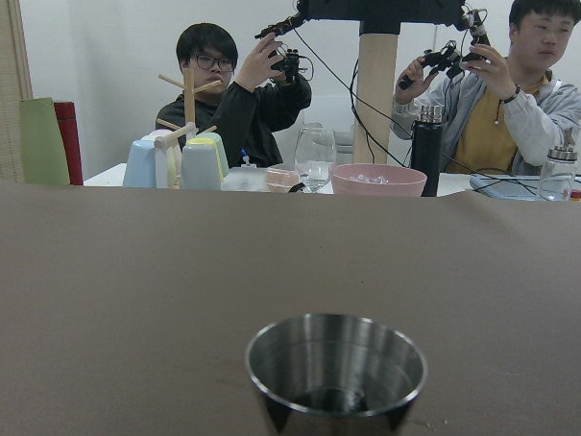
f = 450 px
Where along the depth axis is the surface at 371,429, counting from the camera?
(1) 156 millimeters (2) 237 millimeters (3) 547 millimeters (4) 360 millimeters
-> (1)
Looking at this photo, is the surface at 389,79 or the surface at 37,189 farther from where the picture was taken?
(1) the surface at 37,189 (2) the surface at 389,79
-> (2)
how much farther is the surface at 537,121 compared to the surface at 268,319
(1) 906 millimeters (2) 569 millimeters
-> (1)
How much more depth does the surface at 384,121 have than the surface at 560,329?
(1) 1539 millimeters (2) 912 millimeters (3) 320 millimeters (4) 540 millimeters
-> (2)
